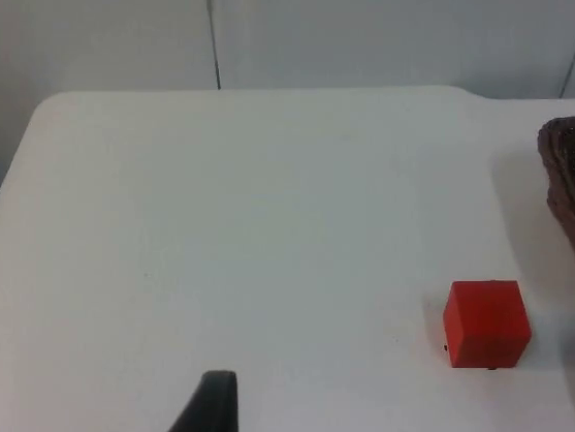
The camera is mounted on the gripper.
[INFO] the red cube located at (x=485, y=320) measured width: 6.4 cm
[INFO] farther one between the brown wicker basket located at (x=558, y=139) and the red cube located at (x=485, y=320): the brown wicker basket
